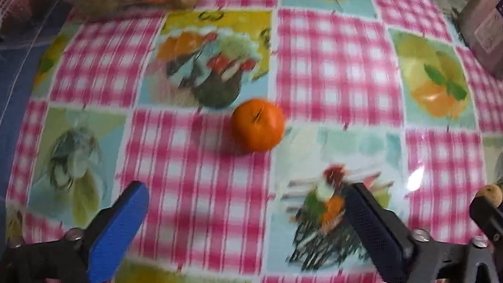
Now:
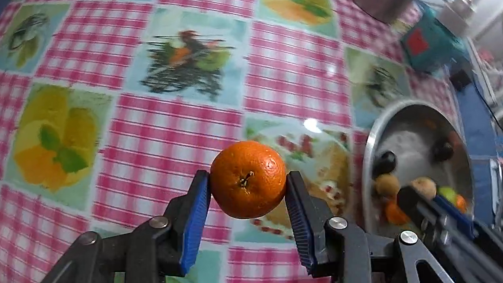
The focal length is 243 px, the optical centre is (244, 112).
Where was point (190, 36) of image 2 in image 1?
[339, 176]
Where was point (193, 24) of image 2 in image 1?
[339, 153]
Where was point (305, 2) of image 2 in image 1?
[445, 80]
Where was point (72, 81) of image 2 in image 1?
[180, 262]
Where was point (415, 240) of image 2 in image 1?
on the gripper
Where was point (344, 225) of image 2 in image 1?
on the gripper
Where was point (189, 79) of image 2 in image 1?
[348, 245]
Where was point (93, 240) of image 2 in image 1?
on the gripper
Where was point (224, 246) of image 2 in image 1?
out of view
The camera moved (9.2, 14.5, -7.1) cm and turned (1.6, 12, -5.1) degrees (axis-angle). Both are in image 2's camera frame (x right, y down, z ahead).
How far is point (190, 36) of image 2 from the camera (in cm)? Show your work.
Match in image 1: (339, 176)
Lens distortion: too large to triangulate
Depth ≈ 25.8 cm
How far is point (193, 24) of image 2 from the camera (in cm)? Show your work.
Match in image 1: (339, 153)
Lens distortion: too large to triangulate
Depth ≈ 26.5 cm
